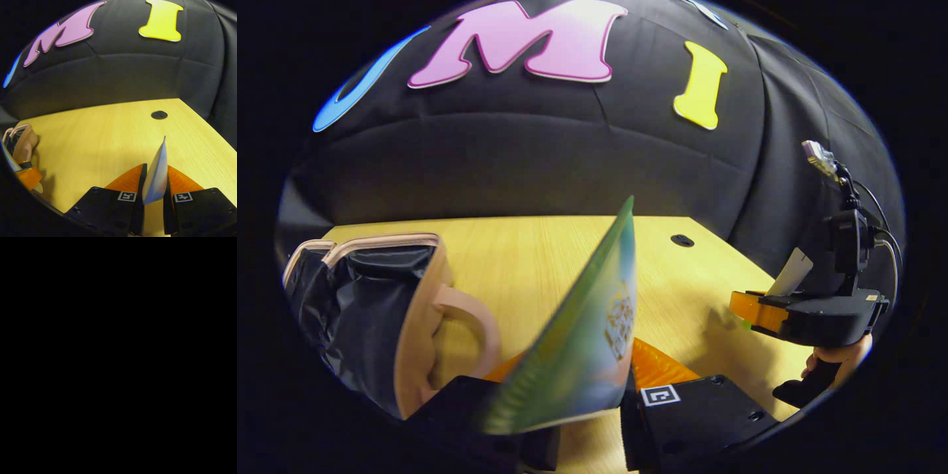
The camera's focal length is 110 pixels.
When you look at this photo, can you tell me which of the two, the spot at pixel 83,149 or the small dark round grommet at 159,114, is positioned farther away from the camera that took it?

The small dark round grommet at 159,114.

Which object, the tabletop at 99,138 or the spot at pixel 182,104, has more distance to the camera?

The spot at pixel 182,104.

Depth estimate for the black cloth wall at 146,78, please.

36.4 centimeters.

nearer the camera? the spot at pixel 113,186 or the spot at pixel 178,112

The spot at pixel 113,186.

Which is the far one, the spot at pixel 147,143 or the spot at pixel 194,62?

The spot at pixel 194,62.

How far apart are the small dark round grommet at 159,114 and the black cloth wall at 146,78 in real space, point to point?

16.7 centimeters.

